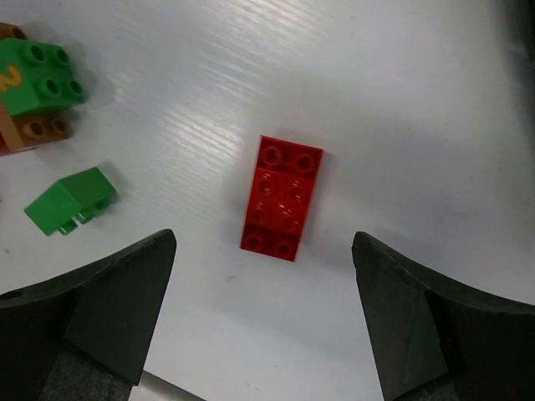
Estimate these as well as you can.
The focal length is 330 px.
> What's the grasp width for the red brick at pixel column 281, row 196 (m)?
0.032m
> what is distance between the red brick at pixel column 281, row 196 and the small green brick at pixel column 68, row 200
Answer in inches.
4.4in
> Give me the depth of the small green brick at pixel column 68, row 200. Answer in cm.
17.1cm
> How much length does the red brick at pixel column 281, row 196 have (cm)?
6.3cm
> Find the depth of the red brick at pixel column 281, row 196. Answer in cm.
17.0cm
